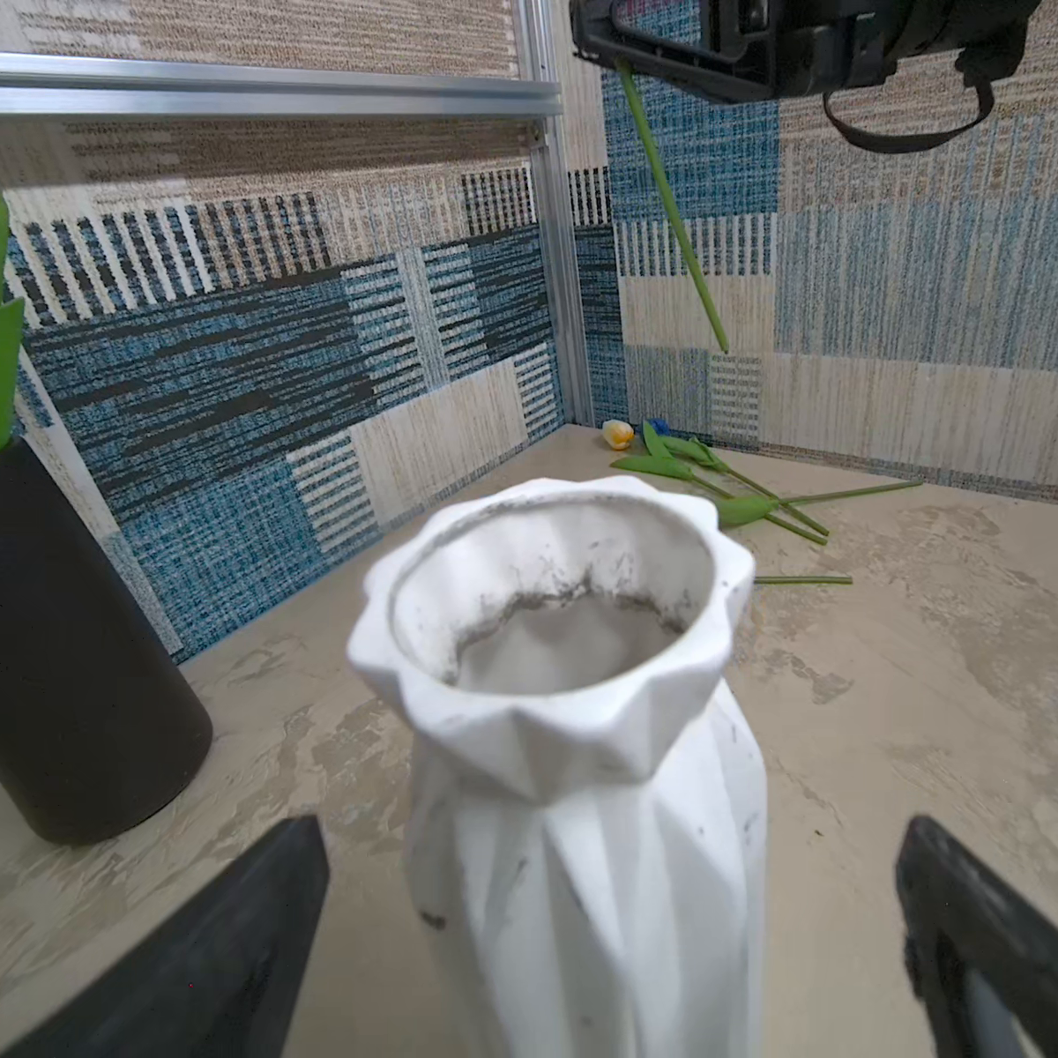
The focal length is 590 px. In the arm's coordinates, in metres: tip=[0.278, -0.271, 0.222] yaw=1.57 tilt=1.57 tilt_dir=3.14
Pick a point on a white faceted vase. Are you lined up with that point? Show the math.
White faceted vase: pixel (540, 641)
Where the gripper would land if it went straight down: (599, 854)
Offset right in the picture ≈ -0.014 m
Offset up in the picture ≈ 0.054 m
Picture right, in the arm's axes = (cos(yaw), sin(yaw)) = (cos(1.57), sin(1.57)) = (0.001, 1.000)
Picture up, in the arm's axes = (-sin(yaw), cos(yaw)) = (-1.000, 0.001)
Move = offset right * picture right + offset up * picture up = -0.014 * (0.001, 1.000) + 0.054 * (-1.000, 0.001) = (-0.054, -0.014) m
New position = tip + move = (0.278, -0.271) + (-0.054, -0.014) = (0.224, -0.285) m
Distance to move = sqrt((-0.054)^2 + (-0.014)^2) = 0.056 m
Lined up (within 0.02 m)? 0.056 >= 0.02, so no
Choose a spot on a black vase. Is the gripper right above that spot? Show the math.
Black vase: pixel (76, 703)
Where the gripper would land if it went straight down: (599, 854)
Offset right in the picture ≈ -0.301 m
Offset up in the picture ≈ 0.190 m
Picture right, in the arm's axes = (cos(yaw), sin(yaw)) = (cos(1.57), sin(1.57)) = (0.001, 1.000)
Picture up, in the arm's axes = (-sin(yaw), cos(yaw)) = (-1.000, 0.001)
Move = offset right * picture right + offset up * picture up = -0.301 * (0.001, 1.000) + 0.190 * (-1.000, 0.001) = (-0.190, -0.301) m
New position = tip + move = (0.278, -0.271) + (-0.190, -0.301) = (0.088, -0.572) m
Distance to move = sqrt((-0.190)^2 + (-0.301)^2) = 0.356 m
Lined up (within 0.02 m)? 0.356 >= 0.02, so no
